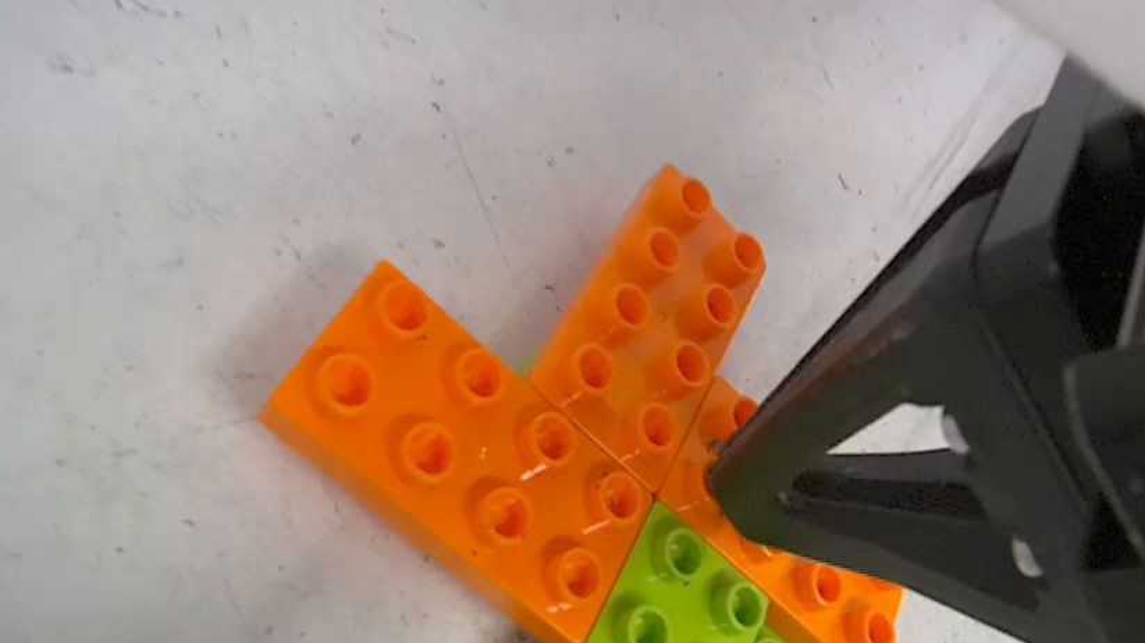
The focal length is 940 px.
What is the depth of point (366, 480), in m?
0.144
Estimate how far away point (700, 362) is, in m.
0.184
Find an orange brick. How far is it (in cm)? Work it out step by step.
Location: (399, 402)
Opposite edges: (320, 338), (615, 580)
Size in the image = √((615 − 320)² + (580 − 338)²) = 382 px
Real size ≈ 6.1 cm
Depth = focal length × real size / size in the image = 940 × 6.1 / 382 = 15.0 cm
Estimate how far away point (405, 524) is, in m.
0.151
